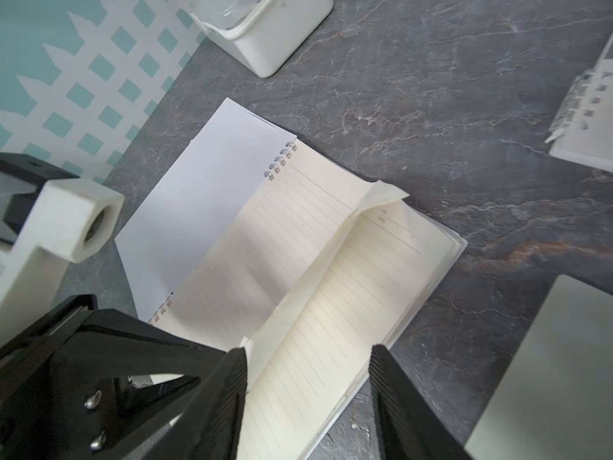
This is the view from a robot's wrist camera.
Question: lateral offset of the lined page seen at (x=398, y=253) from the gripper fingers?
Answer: 62 millimeters to the right

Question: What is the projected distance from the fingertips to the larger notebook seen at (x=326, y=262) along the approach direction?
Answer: Around 95 millimeters

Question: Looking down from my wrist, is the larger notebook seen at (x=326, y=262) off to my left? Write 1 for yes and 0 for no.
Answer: 0

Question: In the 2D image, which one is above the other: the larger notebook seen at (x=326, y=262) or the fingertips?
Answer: The larger notebook seen at (x=326, y=262)

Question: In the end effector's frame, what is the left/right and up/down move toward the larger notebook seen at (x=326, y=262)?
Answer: 13 millimeters to the right and 22 millimeters down

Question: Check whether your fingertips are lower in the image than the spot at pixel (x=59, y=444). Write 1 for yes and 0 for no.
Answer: 0

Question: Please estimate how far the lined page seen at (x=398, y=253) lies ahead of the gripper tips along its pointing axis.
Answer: Around 89 millimeters

